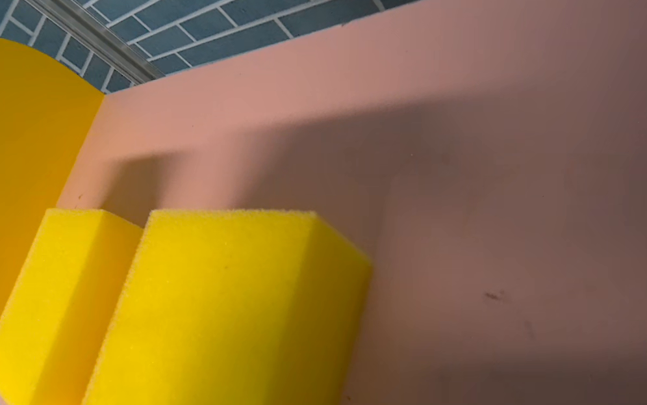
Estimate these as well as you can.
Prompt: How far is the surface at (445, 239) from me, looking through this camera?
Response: 119 millimeters

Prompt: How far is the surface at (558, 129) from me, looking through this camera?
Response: 117 millimeters

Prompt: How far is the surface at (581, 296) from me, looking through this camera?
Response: 100 millimeters

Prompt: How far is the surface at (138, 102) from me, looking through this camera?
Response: 264 millimeters

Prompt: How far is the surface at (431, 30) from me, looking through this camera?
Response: 153 millimeters

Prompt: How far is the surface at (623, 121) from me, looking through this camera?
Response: 111 millimeters

